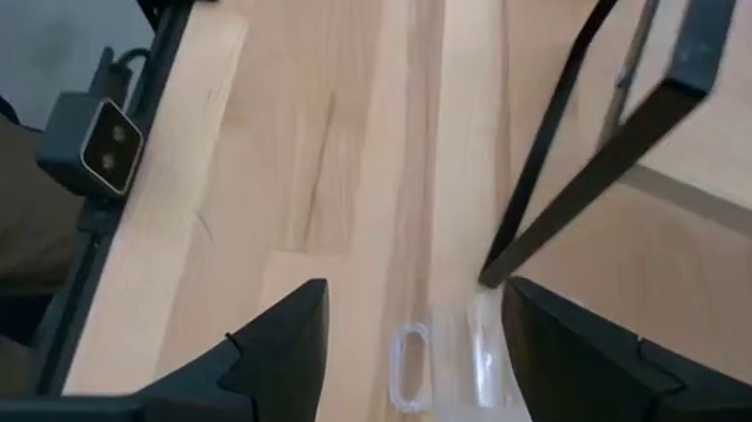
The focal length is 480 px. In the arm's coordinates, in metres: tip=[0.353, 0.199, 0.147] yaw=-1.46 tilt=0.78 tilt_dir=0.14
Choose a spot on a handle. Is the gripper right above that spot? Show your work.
Handle: at (411, 406)
Where the gripper would land: (397, 369)
Offset right in the picture ≈ 0.007 m
Offset up in the picture ≈ -0.018 m
Picture right, in the arm's axes = (cos(yaw), sin(yaw)) = (cos(-1.46), sin(-1.46)) = (0.111, -0.994)
Picture up, in the arm's axes = (-sin(yaw), cos(yaw)) = (0.994, 0.111)
Move = offset right · picture right + offset up · picture up = 0.007 · (0.111, -0.994) + (-0.018) · (0.994, 0.111) = (-0.017, -0.009) m
Goal = tip + move = (0.353, 0.199) + (-0.017, -0.009) = (0.336, 0.190) m
Length of the move = √((-0.017)² + (-0.009)²) = 0.019 m
Lined up (within 0.02 m)? 0.019 < 0.02, so yes
